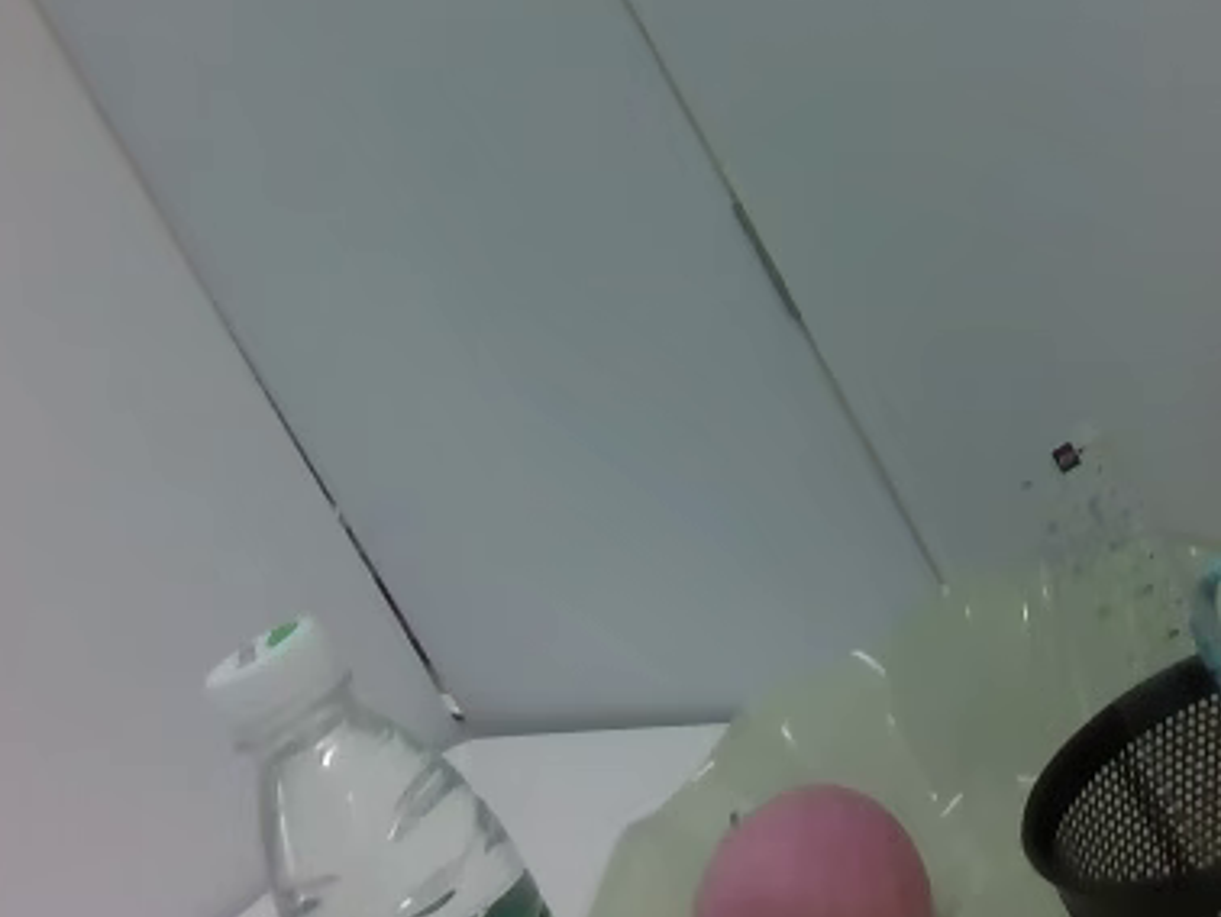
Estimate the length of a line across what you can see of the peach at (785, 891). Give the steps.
True size ≈ 6.3 cm
Opposite edges: (699, 891), (928, 891)
Apparent size = 928 - 699 = 229 px
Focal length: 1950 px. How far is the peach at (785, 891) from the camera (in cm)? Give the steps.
Distance = focal length × true size / apparent size = 1950 × 6.3 / 229 = 53.6 cm
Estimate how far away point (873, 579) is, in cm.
71.4
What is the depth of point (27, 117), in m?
0.938
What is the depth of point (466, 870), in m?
0.499
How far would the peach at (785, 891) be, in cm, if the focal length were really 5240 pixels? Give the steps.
Distance = focal length × true size / apparent size = 5240 × 6.3 / 229 = 144.2 cm
